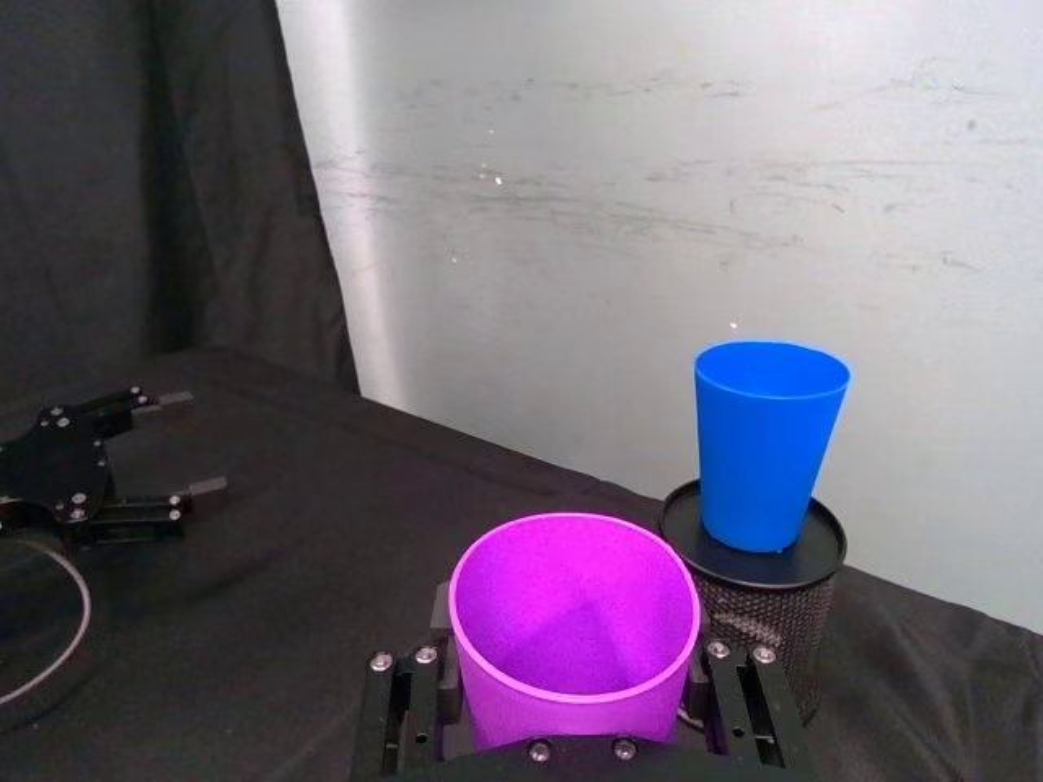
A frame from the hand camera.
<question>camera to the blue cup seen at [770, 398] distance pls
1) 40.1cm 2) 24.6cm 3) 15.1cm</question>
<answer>2</answer>
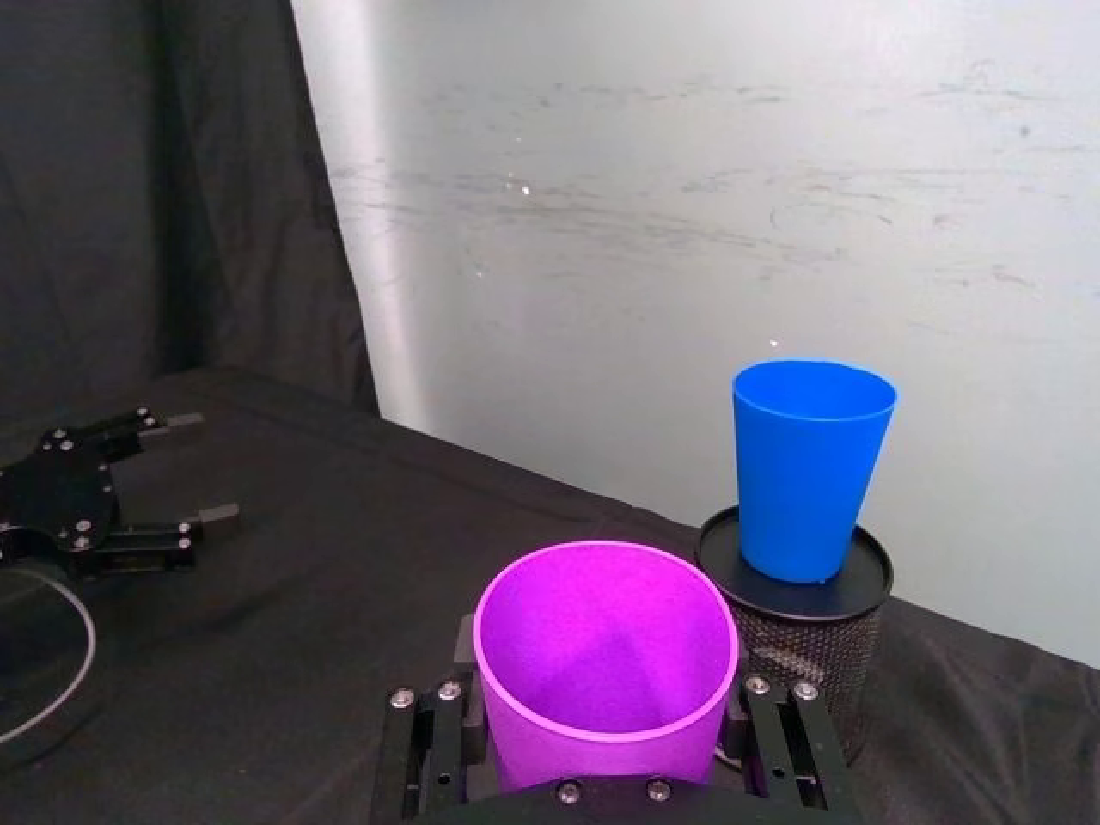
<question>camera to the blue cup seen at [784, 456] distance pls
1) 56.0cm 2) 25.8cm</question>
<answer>2</answer>
